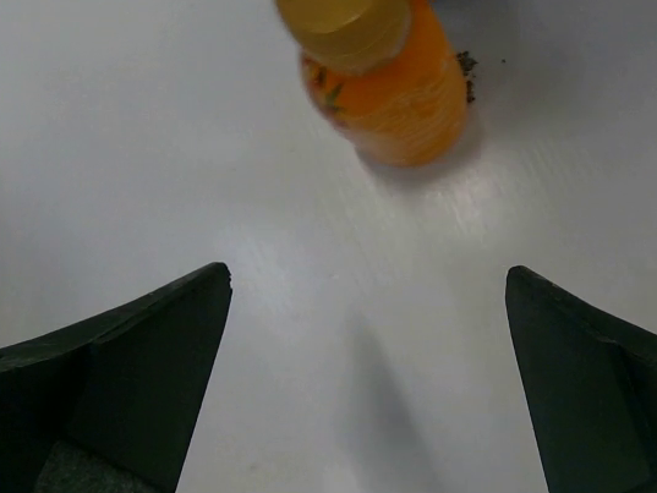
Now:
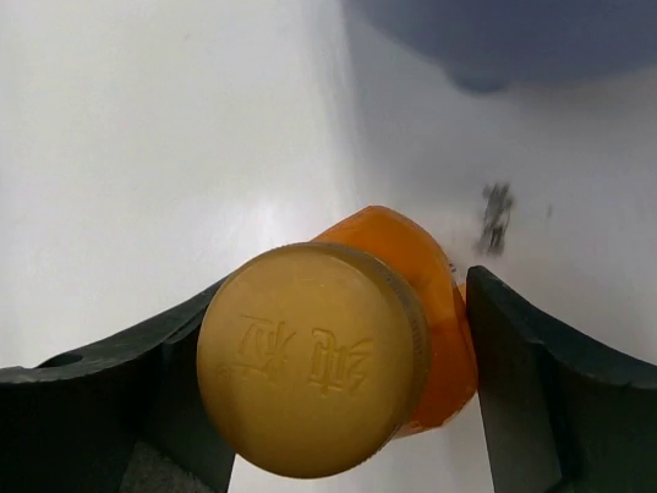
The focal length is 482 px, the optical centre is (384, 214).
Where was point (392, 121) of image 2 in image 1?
hidden
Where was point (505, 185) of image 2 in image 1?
[466, 51]
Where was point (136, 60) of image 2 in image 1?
[152, 34]
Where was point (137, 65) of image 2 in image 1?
[153, 37]
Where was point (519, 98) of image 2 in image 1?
out of view
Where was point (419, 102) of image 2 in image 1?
hidden
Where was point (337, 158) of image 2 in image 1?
hidden
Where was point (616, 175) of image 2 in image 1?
[549, 22]
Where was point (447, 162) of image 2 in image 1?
hidden
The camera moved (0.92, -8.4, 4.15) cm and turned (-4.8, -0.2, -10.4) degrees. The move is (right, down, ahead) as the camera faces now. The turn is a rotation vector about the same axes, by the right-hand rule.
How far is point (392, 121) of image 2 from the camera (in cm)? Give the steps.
In image 1: hidden, so can't triangulate
Depth ≈ 21.6 cm
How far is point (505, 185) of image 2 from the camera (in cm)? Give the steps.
In image 1: (466, 51)
Lens distortion: small
With the camera's turn undone = (466, 51) rotated by (4.8, 0.2, 10.4) degrees = (503, 23)
Parallax in y = 23 - 185 = -162 px
Pixels from centre = 23 - 214 = -191 px
Depth = (focal length × move down - pixels from centre × move ahead) / parallax = (482 × (-8.4) - (-191) × 4.15) / (-162) = (-4048.8 - (-792.65)) / (-162) = -3256.15 / (-162) = 20.1 cm
